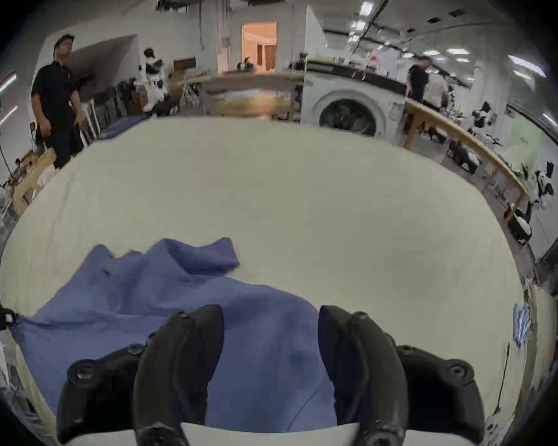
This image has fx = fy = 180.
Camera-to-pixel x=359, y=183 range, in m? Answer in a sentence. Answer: In this image, the depth of pixel x=359, y=183 is roughly 0.355 m.
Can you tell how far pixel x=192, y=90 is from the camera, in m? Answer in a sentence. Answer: Pixel x=192, y=90 is at a depth of 3.229 m.
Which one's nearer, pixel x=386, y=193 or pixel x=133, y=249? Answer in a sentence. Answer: Of pixel x=386, y=193 and pixel x=133, y=249, the shallower in depth is pixel x=133, y=249.
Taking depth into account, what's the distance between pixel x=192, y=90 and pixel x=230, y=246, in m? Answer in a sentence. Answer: The vector from pixel x=192, y=90 to pixel x=230, y=246 has a length of 4.821 m.
